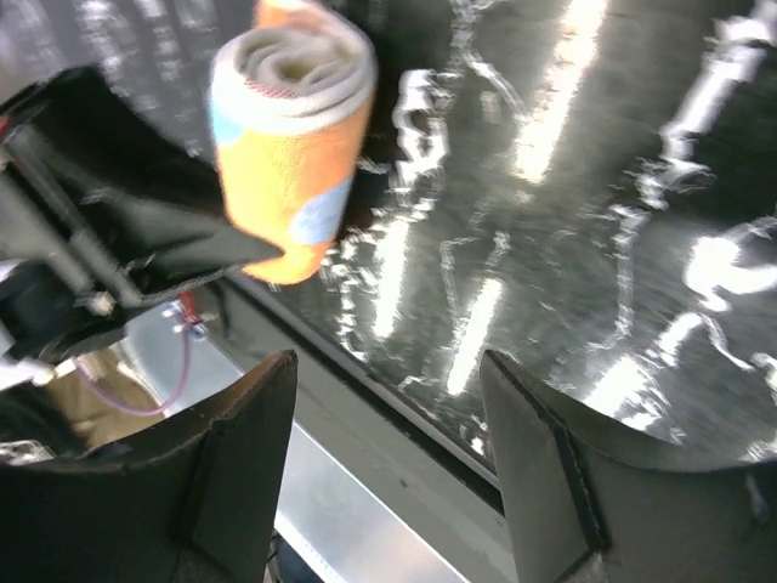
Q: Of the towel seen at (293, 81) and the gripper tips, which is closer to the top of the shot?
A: the towel seen at (293, 81)
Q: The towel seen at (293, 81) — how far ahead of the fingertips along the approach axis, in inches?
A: 3.7 in
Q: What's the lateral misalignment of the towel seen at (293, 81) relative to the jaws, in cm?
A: 3.5 cm left
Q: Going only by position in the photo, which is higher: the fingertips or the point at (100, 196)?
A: the point at (100, 196)
